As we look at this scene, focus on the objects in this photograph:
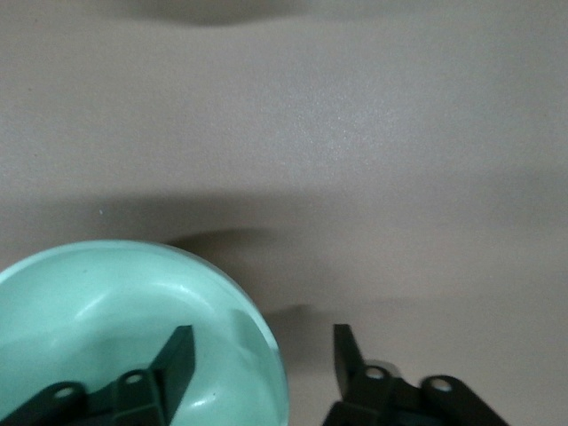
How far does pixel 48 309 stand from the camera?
152 millimetres

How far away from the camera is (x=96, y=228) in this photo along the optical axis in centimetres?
17.3

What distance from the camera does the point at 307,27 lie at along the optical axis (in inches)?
6.65

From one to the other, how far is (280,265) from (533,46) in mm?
174

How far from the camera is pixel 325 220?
0.18 metres

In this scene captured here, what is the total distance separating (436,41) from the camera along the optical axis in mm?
173

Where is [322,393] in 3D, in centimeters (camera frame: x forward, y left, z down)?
(18.8, -2.0, 9.9)

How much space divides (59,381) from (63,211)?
8.2 centimetres

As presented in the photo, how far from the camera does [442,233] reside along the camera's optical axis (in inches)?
7.23

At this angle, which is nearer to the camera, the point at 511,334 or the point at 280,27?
the point at 280,27

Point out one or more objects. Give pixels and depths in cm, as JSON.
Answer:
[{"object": "green bowl", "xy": [106, 328], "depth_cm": 16.8}]

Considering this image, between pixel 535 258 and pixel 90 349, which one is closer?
pixel 90 349

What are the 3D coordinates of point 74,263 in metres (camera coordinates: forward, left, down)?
(0.149, 0.092, 0.021)

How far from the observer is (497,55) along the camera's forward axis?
0.18 meters

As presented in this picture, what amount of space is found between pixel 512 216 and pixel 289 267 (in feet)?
0.41

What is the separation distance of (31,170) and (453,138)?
214 mm

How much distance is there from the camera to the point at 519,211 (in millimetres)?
185
